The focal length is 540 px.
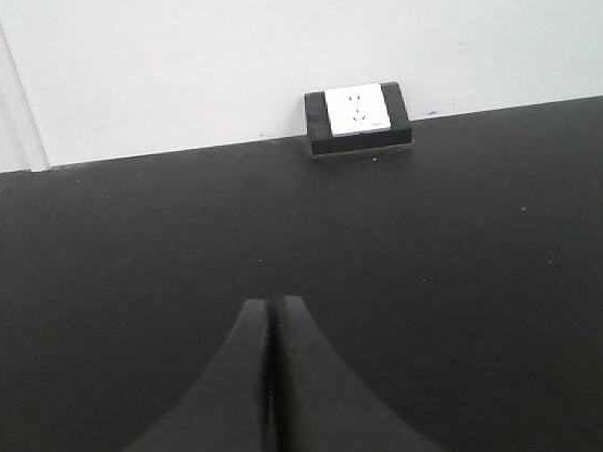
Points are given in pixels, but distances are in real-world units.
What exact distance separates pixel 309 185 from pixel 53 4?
0.440m

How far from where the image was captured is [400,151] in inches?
30.08

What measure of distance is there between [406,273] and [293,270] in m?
0.110

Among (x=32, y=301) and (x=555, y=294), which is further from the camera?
(x=32, y=301)

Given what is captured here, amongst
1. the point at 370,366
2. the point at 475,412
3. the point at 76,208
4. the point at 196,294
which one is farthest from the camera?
the point at 76,208

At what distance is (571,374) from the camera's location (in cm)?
40.1

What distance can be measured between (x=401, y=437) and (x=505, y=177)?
649 mm

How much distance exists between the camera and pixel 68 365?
1.481 feet

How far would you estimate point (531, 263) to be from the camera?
515 millimetres

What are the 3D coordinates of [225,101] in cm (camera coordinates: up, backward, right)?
(19.4, -82.3, -11.8)

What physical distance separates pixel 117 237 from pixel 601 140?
2.079ft

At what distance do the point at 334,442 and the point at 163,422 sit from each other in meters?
0.022

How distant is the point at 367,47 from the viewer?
0.800m

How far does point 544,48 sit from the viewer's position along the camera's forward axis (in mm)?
826

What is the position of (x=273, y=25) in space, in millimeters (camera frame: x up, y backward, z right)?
(293, -770, -40)

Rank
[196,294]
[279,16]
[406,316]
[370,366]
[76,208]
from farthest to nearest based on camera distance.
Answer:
[279,16], [76,208], [196,294], [406,316], [370,366]

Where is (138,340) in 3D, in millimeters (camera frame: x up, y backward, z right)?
(-101, -471, -143)

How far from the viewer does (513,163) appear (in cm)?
69.9

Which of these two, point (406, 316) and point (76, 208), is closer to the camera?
point (406, 316)

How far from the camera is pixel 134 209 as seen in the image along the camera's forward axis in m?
0.690

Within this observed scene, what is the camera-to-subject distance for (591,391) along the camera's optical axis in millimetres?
386

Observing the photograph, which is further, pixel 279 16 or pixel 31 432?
pixel 279 16

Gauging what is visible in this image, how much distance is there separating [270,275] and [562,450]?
11.13 inches
